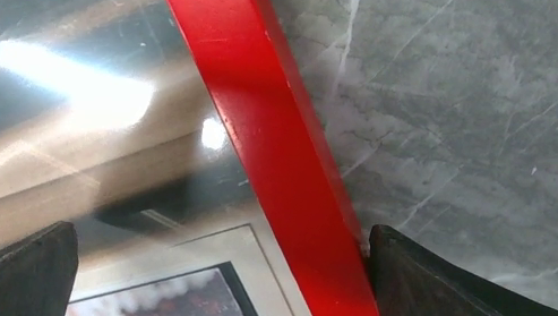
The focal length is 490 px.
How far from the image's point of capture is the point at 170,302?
17.7 centimetres

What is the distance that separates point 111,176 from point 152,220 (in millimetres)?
20

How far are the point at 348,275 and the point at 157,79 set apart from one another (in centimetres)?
8.0

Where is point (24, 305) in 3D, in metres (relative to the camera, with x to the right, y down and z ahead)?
(-0.058, 0.034, 0.106)

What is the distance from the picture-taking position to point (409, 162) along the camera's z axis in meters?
0.146

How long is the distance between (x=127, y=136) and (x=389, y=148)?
0.080 meters

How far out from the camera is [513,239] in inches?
6.02

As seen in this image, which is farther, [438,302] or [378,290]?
[378,290]

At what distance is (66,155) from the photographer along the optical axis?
0.157 m

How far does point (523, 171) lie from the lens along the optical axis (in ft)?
0.471

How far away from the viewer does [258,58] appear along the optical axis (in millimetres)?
124

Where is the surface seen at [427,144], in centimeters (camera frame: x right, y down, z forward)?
(4.2, -0.4, 14.3)

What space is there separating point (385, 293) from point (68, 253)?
8.9 centimetres

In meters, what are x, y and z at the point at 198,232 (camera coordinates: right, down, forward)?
(-0.027, 0.025, 0.163)

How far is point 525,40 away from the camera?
129 millimetres

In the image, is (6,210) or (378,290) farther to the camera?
(6,210)

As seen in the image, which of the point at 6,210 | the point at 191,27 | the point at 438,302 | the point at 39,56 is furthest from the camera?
the point at 6,210

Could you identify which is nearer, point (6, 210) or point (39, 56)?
point (39, 56)

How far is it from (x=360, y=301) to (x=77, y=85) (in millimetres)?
107

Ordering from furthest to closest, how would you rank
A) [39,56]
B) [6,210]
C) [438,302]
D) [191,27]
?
[6,210]
[39,56]
[191,27]
[438,302]

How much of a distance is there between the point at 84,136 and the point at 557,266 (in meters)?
0.153

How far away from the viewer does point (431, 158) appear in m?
0.145

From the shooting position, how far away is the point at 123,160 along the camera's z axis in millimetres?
156
